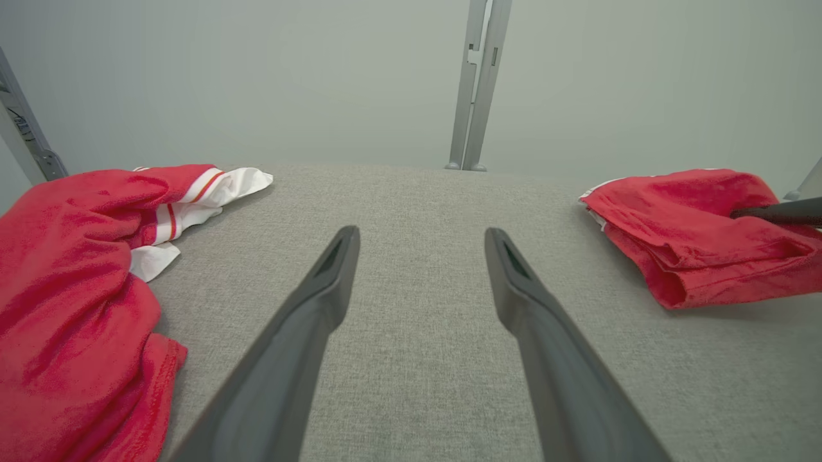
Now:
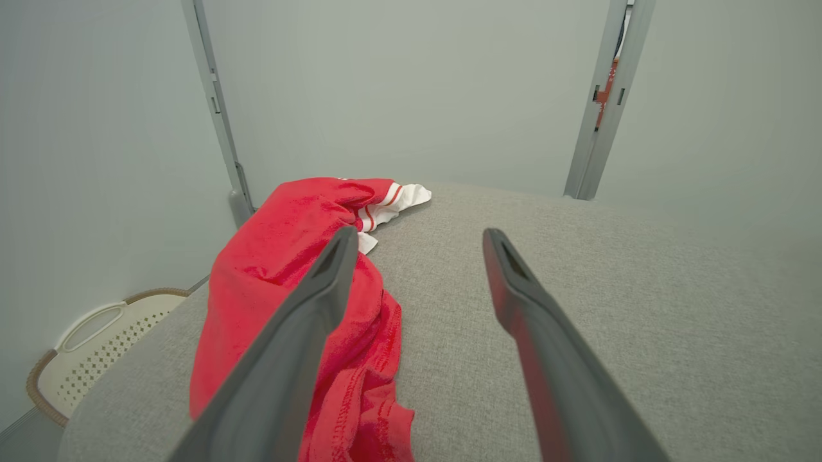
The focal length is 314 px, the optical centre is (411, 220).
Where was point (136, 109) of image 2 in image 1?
out of view
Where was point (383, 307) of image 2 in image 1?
[142, 364]
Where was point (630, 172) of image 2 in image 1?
[508, 135]
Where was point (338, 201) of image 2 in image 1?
[103, 207]
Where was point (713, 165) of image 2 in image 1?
[580, 124]
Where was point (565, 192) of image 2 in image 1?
[450, 159]
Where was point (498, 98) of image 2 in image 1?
[369, 58]
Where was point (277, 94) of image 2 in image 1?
[90, 57]
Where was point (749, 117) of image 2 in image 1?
[610, 76]
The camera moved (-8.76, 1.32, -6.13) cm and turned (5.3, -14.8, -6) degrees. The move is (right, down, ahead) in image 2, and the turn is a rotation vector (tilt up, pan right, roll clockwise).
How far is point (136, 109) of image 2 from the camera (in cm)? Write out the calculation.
Match in image 1: out of view, so can't triangulate
Estimated depth ≈ 54.4 cm
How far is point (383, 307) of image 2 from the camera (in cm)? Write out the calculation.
Match in image 1: (142, 364)
Lens distortion: too large to triangulate
Estimated depth ≈ 25.5 cm
